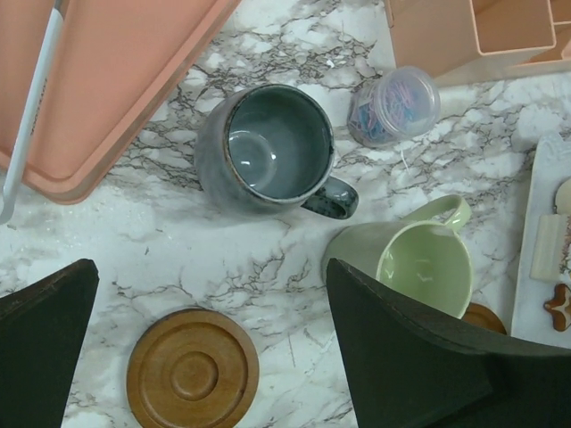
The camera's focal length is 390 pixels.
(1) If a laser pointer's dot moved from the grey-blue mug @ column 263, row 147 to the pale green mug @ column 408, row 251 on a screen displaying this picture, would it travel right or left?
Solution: right
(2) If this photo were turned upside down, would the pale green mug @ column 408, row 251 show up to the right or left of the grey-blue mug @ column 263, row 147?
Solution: left
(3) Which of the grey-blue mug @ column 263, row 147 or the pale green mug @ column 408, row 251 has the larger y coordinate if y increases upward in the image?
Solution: the grey-blue mug
